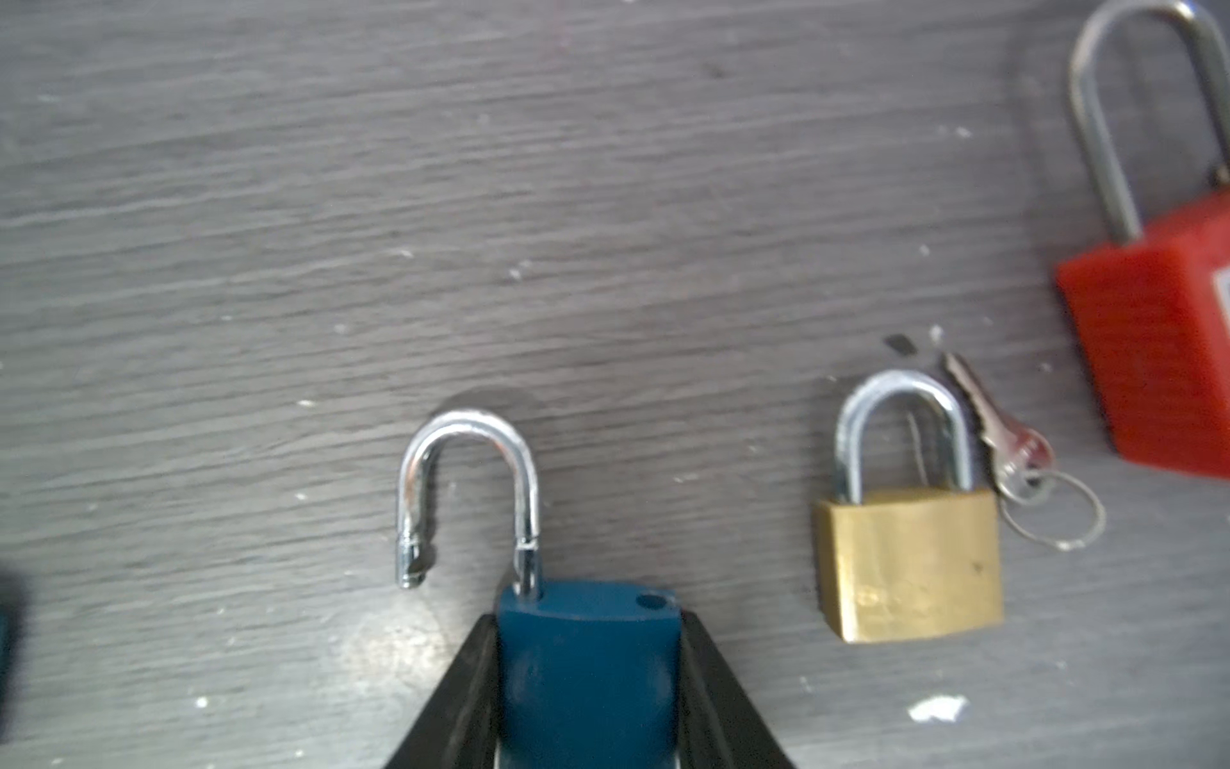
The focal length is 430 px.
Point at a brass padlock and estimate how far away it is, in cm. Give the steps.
Location: (907, 546)
Edges: (814, 510), (995, 499)
Apparent span = √((995 - 814)² + (510 - 499)²) = 181 px
Actual span ≈ 3.7 cm
Depth = focal length · actual span / apparent span = 430 · 3.7 / 181 = 8.8 cm
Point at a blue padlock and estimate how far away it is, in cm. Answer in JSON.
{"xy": [587, 636], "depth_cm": 8.0}
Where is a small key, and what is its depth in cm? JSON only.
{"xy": [1022, 452], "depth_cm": 9.7}
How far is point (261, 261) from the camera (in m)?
0.09
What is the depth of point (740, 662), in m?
0.10
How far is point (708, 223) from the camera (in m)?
0.10
